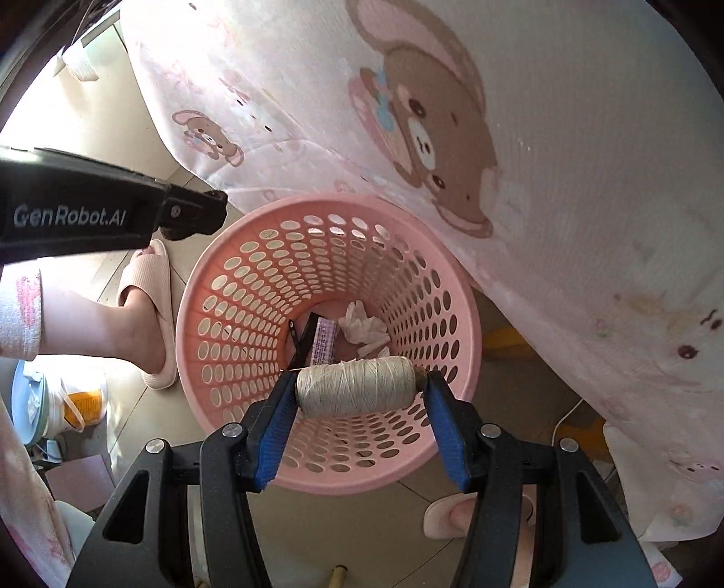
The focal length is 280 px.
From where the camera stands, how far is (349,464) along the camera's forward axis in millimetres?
205

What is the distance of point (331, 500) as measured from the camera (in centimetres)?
35.5

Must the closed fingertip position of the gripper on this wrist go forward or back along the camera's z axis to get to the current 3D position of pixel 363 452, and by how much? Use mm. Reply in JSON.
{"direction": "forward", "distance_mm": 97}

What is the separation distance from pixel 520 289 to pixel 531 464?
7.5cm

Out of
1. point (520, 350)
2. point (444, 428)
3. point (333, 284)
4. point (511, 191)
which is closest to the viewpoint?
point (511, 191)

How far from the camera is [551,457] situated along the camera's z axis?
6.1 cm

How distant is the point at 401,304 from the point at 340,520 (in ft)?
1.17

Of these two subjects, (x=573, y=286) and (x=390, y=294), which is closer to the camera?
(x=573, y=286)

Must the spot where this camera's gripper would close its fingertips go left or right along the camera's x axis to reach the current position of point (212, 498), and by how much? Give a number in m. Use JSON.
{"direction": "left", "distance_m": 0.036}

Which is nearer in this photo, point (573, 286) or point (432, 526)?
point (573, 286)

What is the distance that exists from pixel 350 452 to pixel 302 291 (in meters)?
0.22

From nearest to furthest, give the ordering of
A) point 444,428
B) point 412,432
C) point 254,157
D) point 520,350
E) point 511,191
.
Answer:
1. point 511,191
2. point 444,428
3. point 412,432
4. point 254,157
5. point 520,350

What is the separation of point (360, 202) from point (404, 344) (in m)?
0.20

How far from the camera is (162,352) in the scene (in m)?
0.37

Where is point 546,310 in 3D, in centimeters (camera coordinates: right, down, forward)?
(7.8, 0.2, 9.9)

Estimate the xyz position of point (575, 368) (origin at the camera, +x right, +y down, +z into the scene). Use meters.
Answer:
(0.113, 0.034, 0.112)

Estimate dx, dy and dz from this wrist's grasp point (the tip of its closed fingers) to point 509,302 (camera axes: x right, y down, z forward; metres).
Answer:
(0.082, -0.038, 0.011)

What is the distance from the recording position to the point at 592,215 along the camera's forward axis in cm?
4.3

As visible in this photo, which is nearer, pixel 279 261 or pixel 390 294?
pixel 279 261

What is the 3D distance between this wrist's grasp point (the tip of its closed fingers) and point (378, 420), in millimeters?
184

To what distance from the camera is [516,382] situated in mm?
387

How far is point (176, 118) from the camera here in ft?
0.59

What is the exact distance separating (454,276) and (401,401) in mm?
130

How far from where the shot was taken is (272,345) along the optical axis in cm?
37.4

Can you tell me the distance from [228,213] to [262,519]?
0.55 meters

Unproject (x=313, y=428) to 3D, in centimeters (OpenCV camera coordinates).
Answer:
(-5.5, 13.9, 29.0)

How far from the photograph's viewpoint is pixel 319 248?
291mm
